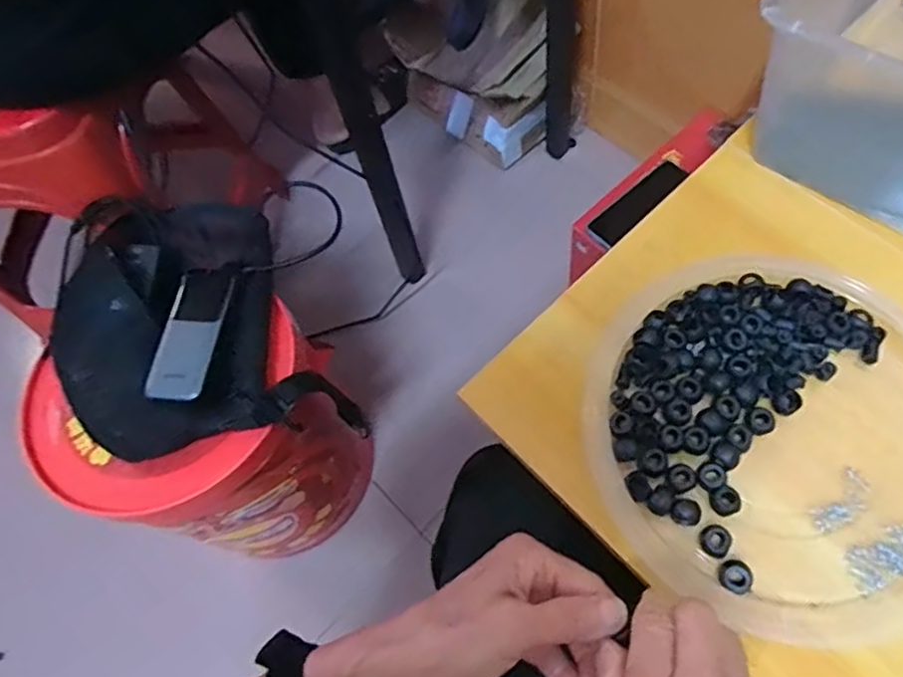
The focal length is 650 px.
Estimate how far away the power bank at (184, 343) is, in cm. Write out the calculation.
Edges: (210, 269), (169, 401)
Physical span ≈ 12.5 cm
Apparent span = √((210 − 169)² + (401 − 269)²) = 138 px
Depth = focal length × physical span / apparent span = 650 × 12.5 / 138 = 58.9 cm
